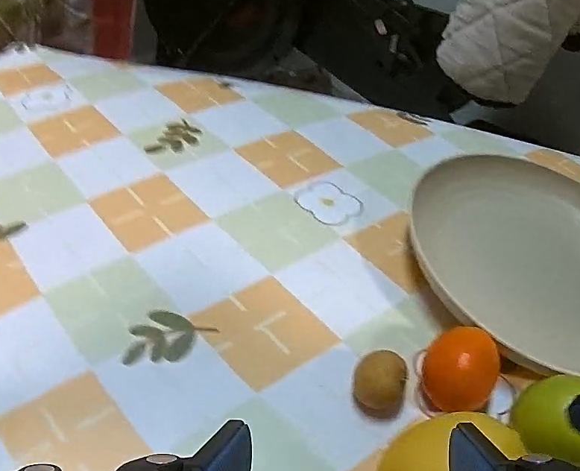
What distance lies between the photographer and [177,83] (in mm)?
454

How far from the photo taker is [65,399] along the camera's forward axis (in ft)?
0.764

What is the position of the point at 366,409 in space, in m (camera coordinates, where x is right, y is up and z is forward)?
(0.035, -0.082, 0.252)

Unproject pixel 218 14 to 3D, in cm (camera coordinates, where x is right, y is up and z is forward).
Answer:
(-16.9, 50.6, 120.2)

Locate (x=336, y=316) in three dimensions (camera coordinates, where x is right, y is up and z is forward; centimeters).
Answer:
(2.4, -4.3, 29.2)

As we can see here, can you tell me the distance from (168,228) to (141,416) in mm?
122

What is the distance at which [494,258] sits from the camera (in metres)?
0.333

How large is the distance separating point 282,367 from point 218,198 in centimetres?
12.8

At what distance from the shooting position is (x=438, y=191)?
359mm

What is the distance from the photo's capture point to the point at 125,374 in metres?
0.248

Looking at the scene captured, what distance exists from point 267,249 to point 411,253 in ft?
0.291

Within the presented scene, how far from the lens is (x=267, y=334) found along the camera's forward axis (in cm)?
27.7

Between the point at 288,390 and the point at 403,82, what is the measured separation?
0.957 metres

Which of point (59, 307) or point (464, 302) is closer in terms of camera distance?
point (59, 307)

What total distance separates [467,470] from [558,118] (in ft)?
4.250

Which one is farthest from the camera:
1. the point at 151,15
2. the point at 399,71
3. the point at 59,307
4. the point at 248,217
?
the point at 151,15

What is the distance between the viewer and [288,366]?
0.264 metres

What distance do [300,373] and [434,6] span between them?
121.1 cm

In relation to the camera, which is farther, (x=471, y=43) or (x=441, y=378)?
(x=471, y=43)

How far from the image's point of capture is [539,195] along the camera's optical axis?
1.269ft

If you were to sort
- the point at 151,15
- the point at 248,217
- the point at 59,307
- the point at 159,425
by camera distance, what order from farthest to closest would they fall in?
1. the point at 151,15
2. the point at 248,217
3. the point at 59,307
4. the point at 159,425

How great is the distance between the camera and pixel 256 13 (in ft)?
3.845
